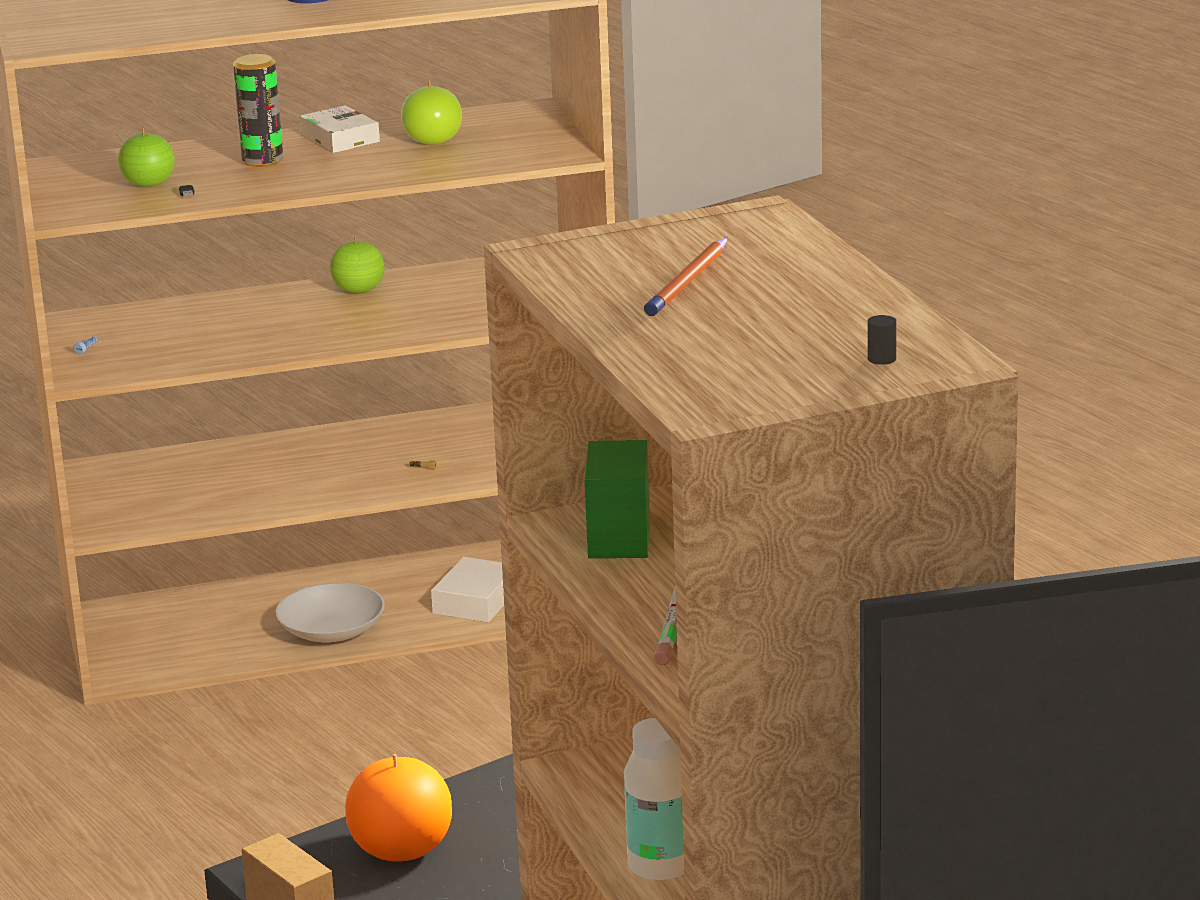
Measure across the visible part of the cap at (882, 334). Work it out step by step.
Physical span ≈ 2.8 cm
Edges: (882, 315), (882, 364)
Span in the image = 364 - 315 = 49 px
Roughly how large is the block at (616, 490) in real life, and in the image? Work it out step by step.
Physical span ≈ 7.7 cm
Edges: (615, 440), (619, 557)
Span in the image = √((619 - 615)² + (557 - 440)²) = 117 px
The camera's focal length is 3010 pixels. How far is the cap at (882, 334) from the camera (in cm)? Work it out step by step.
Distance = focal length × physical span / span in the image = 3010 × 2.8 / 49 = 172.0 cm
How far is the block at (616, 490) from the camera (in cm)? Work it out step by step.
Distance = focal length × physical span / span in the image = 3010 × 7.7 / 117 = 198.1 cm
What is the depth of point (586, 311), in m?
1.793
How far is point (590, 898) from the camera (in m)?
2.106
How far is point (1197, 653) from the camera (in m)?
1.614
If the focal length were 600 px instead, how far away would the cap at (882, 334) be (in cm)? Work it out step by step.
Distance = focal length × physical span / span in the image = 600 × 2.8 / 49 = 34.3 cm
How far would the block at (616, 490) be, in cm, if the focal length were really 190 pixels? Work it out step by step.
Distance = focal length × physical span / span in the image = 190 × 7.7 / 117 = 12.5 cm
